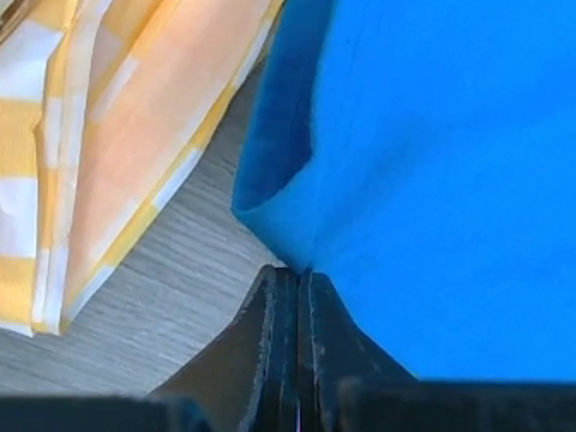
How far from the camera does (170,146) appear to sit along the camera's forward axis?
0.24 m

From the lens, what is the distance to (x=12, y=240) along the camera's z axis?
21.2cm

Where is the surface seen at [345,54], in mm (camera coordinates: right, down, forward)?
(22, -61, 253)

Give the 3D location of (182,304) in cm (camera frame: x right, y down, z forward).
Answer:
(-4.1, 3.4, 26.3)

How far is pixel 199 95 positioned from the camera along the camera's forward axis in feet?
0.80

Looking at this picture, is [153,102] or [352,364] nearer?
[352,364]

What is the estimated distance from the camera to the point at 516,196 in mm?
296

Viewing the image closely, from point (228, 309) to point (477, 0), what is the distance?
6.35 inches

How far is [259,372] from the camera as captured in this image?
8.8 cm

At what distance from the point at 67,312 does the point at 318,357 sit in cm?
17.4

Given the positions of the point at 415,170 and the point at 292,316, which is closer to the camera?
the point at 292,316

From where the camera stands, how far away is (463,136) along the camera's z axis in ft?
0.92

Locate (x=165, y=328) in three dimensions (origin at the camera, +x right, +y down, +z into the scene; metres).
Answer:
(-0.047, 0.043, 0.263)

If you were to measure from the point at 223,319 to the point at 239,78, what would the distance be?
95mm

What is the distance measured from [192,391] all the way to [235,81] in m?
0.18

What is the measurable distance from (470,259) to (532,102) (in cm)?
7.4

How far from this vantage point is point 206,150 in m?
0.26

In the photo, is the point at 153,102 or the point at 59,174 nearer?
the point at 59,174

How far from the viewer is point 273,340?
10.1 cm

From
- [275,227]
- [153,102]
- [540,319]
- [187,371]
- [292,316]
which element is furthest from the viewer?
[540,319]

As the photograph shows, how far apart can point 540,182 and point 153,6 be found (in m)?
0.18

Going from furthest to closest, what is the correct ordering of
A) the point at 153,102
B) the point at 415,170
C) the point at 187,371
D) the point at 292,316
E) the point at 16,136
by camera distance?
the point at 415,170 > the point at 153,102 > the point at 16,136 > the point at 292,316 > the point at 187,371

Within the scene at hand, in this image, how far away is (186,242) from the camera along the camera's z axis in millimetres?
259
